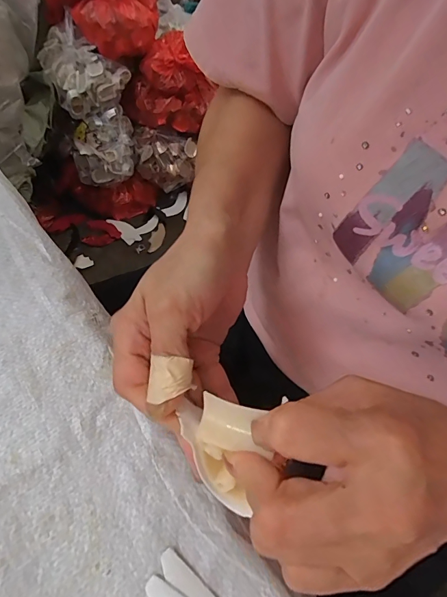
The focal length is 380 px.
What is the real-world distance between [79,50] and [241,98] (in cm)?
85.5

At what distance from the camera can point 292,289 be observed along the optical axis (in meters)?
0.292

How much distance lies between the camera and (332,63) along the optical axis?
20.8 cm

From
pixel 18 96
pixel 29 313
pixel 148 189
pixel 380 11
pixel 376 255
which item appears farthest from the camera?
pixel 148 189

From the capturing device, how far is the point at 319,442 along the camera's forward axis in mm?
152

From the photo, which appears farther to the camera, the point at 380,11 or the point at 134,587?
the point at 134,587

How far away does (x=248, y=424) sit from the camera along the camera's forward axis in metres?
0.192

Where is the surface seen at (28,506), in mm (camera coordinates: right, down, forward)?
(-118, 122, 238)

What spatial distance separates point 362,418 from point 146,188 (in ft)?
3.586

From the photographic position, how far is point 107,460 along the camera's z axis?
255 mm

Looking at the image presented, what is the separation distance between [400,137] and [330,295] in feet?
0.368

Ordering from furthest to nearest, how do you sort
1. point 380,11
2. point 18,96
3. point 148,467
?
1. point 18,96
2. point 148,467
3. point 380,11

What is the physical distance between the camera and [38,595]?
0.734 feet

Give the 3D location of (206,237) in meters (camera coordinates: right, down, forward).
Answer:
(-0.011, -0.037, 0.223)

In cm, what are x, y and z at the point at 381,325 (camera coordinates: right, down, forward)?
(9.4, 1.4, 24.3)

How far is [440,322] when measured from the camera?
0.206 m

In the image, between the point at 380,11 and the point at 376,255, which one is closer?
the point at 380,11

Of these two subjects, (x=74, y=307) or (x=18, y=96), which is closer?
(x=74, y=307)

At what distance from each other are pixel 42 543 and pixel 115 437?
0.216ft

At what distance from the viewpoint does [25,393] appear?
0.260 metres

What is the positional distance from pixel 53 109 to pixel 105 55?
0.197 meters

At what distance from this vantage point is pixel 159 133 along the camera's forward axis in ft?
3.433

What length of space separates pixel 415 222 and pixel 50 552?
0.886 feet
